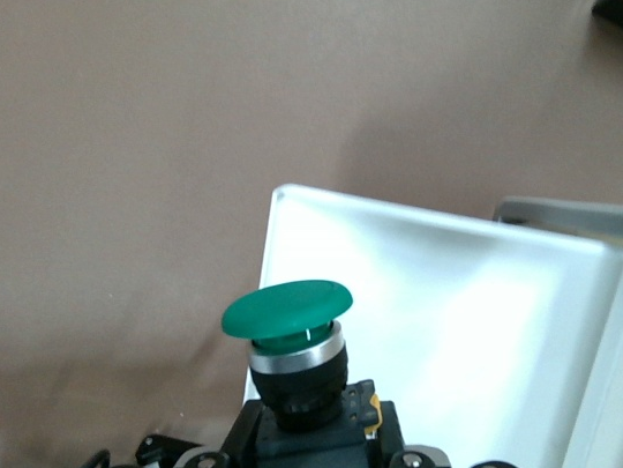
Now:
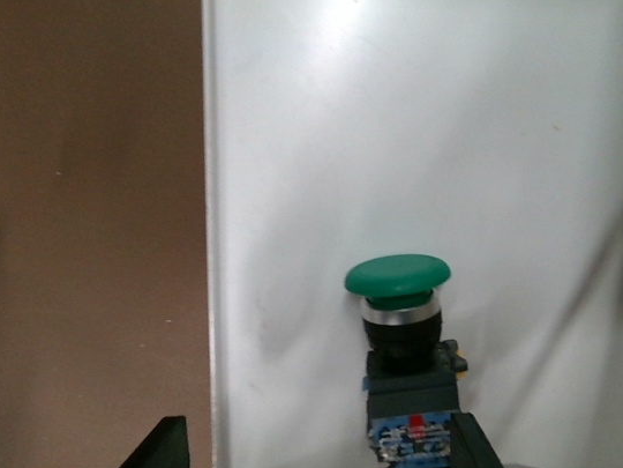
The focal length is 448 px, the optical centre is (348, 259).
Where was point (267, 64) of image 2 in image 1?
hidden
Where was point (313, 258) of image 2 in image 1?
hidden
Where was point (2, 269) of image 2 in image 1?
[51, 359]
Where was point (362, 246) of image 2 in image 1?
hidden
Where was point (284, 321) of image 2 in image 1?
hidden
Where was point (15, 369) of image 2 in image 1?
[47, 435]
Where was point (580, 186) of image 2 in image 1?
[493, 404]
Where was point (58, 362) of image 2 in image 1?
[85, 434]
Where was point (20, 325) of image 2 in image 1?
[58, 402]
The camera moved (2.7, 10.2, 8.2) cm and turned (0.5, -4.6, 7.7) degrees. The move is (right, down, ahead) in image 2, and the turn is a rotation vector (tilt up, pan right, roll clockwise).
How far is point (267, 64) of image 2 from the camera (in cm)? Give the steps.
Match in image 1: hidden, so can't triangulate
Depth by eye ≈ 16.8 cm
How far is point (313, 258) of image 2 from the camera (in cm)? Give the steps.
Match in image 1: hidden, so can't triangulate
Depth by eye ≈ 18.1 cm
